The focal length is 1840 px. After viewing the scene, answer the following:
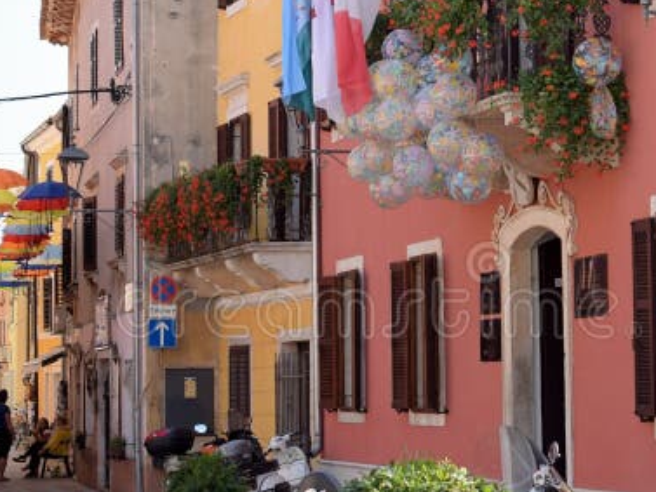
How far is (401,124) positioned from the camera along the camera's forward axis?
16815mm

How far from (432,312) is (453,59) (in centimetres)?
422

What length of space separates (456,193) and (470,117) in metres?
0.87

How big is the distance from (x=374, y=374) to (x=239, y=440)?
209 centimetres

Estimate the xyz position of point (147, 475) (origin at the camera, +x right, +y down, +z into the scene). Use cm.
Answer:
(-293, 372, 2984)

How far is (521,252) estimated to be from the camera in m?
17.9

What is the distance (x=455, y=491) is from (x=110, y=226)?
89.6ft

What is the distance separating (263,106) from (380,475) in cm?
1860

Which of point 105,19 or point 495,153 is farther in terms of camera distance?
point 105,19

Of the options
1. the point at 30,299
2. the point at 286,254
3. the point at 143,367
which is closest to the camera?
the point at 286,254

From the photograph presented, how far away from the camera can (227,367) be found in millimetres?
29425

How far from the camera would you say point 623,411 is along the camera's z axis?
15.7 meters

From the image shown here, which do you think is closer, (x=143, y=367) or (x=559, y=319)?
(x=559, y=319)

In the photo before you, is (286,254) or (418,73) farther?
(286,254)

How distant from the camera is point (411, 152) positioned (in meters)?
17.1

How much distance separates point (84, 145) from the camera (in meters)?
39.1

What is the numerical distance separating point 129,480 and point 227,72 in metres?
7.27

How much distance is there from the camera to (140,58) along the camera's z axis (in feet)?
99.5

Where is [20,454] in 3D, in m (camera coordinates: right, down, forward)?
(-7.94, 5.39, 47.66)

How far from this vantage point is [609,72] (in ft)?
50.4

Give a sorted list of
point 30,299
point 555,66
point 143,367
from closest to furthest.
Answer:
point 555,66 → point 143,367 → point 30,299

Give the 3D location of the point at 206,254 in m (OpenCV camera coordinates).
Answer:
(-1.76, 0.13, 26.72)

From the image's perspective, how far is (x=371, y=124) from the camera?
17.1 m
